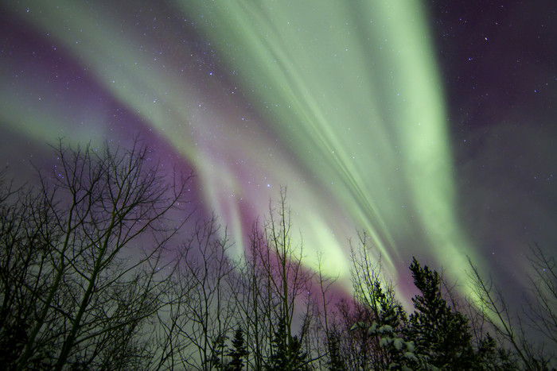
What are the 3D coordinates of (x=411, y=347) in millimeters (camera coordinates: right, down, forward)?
(5927, 7219, 10641)

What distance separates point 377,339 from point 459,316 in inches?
309

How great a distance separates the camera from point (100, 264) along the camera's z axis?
3.76 meters

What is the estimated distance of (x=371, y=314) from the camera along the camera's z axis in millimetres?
20609

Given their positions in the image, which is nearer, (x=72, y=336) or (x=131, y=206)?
(x=72, y=336)

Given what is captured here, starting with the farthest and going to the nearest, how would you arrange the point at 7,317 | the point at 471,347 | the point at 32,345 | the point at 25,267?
1. the point at 471,347
2. the point at 7,317
3. the point at 25,267
4. the point at 32,345

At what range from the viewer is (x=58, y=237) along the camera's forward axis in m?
4.41

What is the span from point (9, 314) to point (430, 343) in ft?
91.7

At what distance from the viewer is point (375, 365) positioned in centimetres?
1977

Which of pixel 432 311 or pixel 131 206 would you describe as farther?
pixel 432 311

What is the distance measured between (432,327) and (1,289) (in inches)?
1122

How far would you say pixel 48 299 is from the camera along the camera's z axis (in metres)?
3.14

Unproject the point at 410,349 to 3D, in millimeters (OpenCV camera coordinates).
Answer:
(5849, 7236, 10562)

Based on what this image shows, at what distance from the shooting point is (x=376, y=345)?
1930 cm

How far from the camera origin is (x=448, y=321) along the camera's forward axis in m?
20.8

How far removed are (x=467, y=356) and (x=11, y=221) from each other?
84.1 feet

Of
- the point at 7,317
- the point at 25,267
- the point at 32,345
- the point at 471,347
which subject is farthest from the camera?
the point at 471,347

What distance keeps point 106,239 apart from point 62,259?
1.88 ft

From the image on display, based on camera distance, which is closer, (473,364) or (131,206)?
(131,206)

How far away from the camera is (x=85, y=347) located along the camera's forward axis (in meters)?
4.03

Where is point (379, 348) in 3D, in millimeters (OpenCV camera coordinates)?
(4820, 7749, 11367)

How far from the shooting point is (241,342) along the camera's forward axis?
25562 mm

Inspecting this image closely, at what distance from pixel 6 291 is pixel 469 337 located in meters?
28.8
